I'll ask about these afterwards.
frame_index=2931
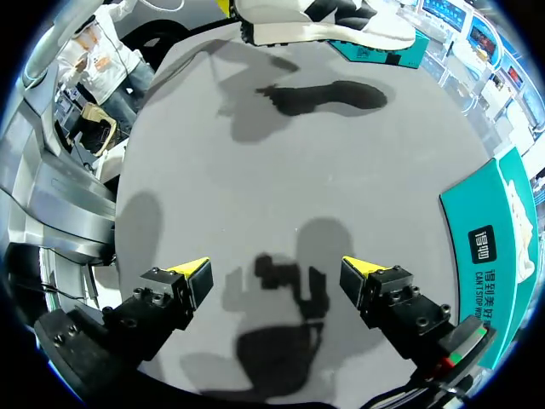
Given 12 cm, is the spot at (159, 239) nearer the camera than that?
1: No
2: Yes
1

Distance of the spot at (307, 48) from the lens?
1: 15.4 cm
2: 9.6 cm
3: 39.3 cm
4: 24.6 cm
3

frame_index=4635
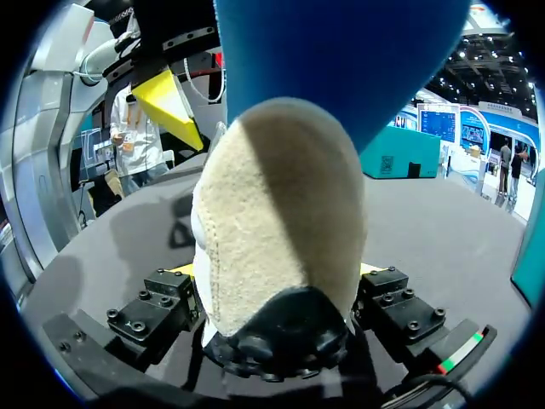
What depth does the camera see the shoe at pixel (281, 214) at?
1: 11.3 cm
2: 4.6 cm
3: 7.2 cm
2

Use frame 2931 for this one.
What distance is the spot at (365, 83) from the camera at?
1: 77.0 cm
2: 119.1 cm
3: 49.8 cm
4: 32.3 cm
4

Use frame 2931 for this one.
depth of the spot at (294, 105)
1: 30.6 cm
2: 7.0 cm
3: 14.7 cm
1

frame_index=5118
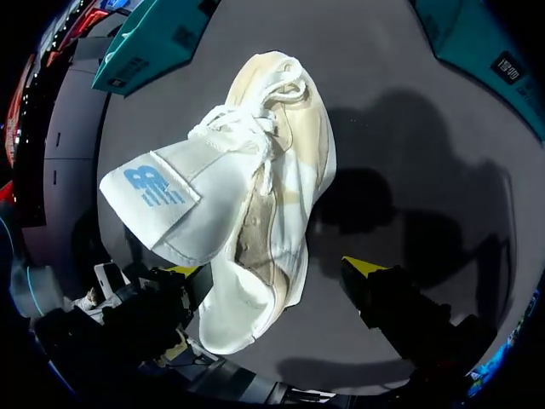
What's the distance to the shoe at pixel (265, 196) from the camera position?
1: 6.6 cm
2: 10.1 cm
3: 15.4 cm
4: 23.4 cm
2

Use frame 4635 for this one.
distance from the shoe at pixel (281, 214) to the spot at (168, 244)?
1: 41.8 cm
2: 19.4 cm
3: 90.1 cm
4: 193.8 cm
2

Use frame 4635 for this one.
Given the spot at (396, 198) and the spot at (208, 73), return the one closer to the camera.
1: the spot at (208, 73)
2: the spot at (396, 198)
2

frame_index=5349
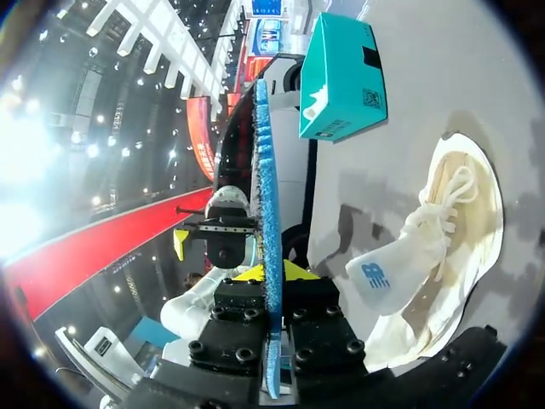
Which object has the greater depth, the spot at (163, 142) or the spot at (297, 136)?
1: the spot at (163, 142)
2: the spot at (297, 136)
1

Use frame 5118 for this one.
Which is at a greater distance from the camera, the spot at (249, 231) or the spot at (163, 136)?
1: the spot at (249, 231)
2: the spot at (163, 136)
2

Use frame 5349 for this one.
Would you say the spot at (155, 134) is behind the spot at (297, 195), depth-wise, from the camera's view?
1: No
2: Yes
2

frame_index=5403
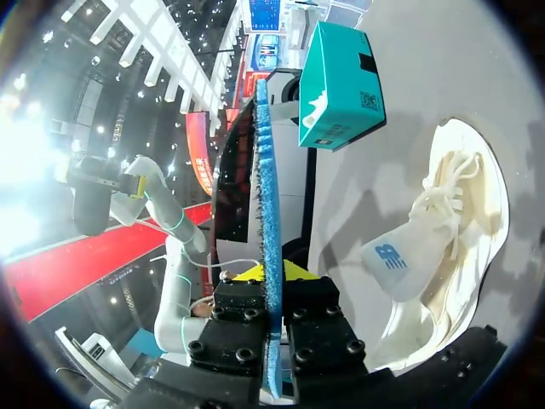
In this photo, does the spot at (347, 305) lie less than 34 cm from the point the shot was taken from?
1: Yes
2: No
2

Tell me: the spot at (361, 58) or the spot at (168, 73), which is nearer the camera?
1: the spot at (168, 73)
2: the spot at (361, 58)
2

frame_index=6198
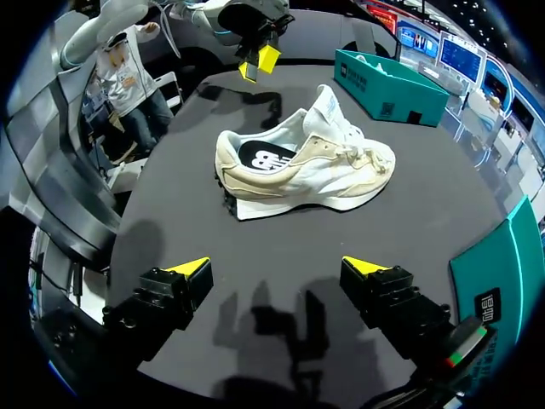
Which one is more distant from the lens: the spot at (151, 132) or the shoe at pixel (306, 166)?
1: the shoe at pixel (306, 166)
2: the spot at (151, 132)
2

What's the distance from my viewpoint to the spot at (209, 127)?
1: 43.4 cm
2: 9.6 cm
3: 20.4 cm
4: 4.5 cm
1

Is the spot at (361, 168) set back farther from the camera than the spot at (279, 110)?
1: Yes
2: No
2

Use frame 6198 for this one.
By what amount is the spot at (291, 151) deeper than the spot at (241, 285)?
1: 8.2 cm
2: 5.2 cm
2

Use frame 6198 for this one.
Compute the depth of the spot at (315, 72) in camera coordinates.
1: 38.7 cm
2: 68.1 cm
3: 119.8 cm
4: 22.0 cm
2

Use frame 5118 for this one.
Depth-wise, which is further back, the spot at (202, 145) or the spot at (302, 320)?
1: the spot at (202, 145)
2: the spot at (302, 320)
2

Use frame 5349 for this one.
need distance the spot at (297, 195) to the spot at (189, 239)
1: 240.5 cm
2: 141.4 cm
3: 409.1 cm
1

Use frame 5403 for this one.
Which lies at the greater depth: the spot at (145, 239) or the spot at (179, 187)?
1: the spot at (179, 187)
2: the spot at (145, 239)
1

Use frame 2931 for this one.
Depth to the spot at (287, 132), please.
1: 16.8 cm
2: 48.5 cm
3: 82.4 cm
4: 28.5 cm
4

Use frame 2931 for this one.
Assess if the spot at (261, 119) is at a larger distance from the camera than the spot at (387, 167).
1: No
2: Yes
2

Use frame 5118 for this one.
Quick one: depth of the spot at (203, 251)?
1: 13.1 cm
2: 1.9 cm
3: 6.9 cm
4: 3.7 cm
3

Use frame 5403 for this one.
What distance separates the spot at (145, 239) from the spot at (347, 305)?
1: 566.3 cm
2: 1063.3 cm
1

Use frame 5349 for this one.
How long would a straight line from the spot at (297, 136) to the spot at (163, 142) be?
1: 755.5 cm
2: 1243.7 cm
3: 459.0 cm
3

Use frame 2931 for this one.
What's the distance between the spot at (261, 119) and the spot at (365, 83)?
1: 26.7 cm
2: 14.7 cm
1

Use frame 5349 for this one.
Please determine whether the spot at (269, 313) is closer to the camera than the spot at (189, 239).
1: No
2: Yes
2

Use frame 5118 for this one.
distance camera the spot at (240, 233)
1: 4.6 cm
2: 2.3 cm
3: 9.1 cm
3

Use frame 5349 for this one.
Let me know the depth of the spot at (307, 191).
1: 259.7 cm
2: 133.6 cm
1

